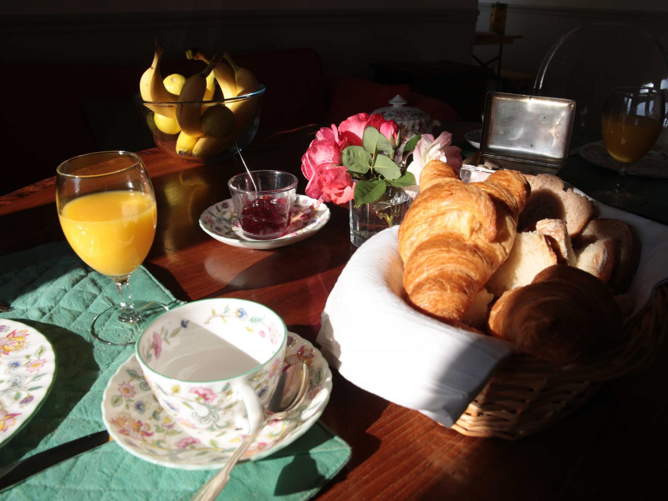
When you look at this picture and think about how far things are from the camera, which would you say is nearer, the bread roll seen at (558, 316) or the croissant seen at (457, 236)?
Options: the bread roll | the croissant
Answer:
the bread roll
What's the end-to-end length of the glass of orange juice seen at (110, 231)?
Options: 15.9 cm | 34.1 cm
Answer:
15.9 cm
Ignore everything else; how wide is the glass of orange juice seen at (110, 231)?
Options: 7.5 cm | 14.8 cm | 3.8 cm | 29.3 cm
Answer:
7.5 cm
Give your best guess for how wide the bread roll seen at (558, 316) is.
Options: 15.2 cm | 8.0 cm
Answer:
8.0 cm
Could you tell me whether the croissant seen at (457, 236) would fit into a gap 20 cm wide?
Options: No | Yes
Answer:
Yes
